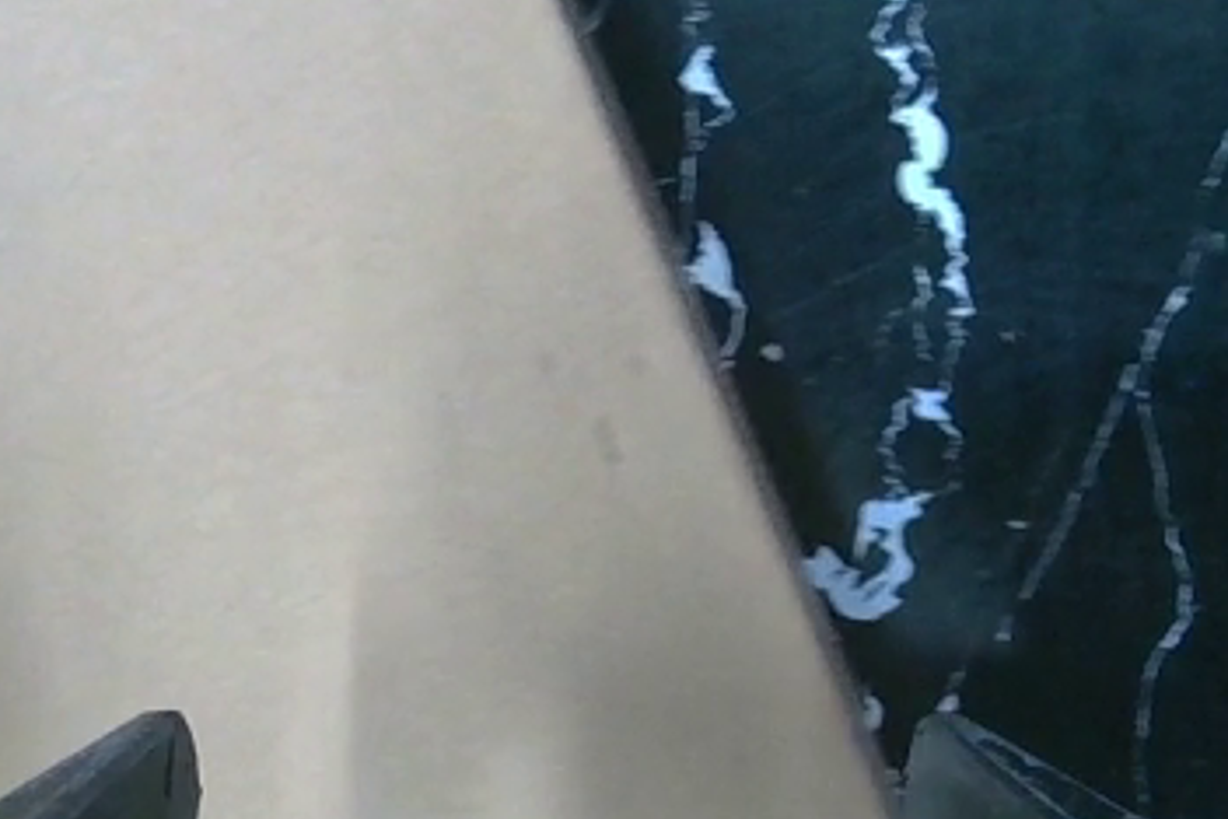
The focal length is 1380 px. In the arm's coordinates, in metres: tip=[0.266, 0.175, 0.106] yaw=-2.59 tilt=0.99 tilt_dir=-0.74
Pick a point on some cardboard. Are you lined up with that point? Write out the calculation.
Cardboard: pixel (110, 295)
Spot straight below the gripper: (649, 734)
Error right in the picture ≈ -0.087 m
Error up in the picture ≈ 0.068 m
Picture right, in the arm's axes = (cos(yaw), sin(yaw)) = (cos(-2.59), sin(-2.59)) = (-0.852, -0.524)
Picture up, in the arm's axes = (-sin(yaw), cos(yaw)) = (0.524, -0.852)
Move = error right × picture right + error up × picture up = -0.087 × (-0.852, -0.524) + 0.068 × (0.524, -0.852) = (0.110, -0.012) m
Goal = tip + move = (0.266, 0.175) + (0.110, -0.012) = (0.376, 0.163) m
Length of the move = √(0.110² + (-0.012)²) = 0.111 m
Lined up (within 0.02 m)? 0.111 ≥ 0.02, so no
